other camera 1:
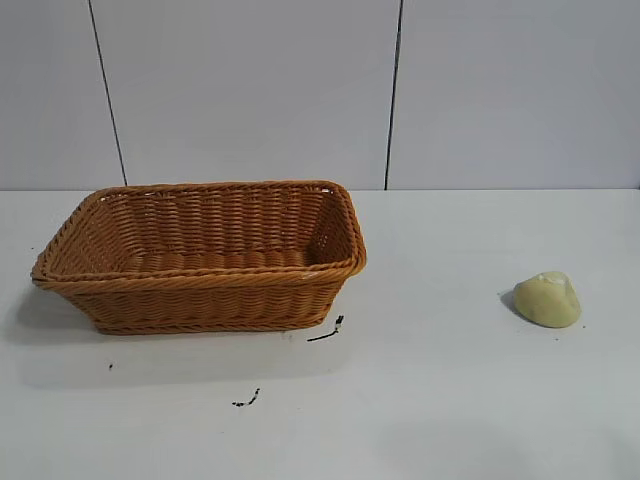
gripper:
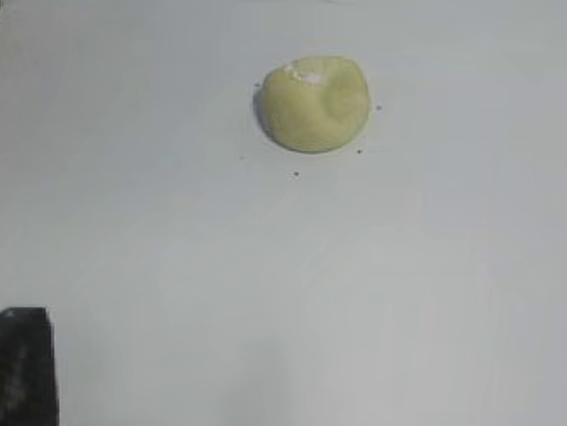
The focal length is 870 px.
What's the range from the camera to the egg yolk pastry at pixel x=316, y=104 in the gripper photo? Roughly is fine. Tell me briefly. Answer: 45 centimeters or so.
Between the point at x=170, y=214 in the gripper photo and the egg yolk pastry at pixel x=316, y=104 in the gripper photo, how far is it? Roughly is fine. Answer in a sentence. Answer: They're about 9 centimeters apart.
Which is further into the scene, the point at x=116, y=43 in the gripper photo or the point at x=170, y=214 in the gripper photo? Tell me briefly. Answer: Looks like the point at x=116, y=43 in the gripper photo.
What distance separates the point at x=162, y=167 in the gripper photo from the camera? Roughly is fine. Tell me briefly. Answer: Around 47 centimeters.
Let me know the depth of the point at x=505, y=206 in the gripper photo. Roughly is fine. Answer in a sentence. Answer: It's roughly 43 centimeters from the lens.
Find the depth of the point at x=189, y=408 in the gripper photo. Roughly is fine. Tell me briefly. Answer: 38 centimeters or so.
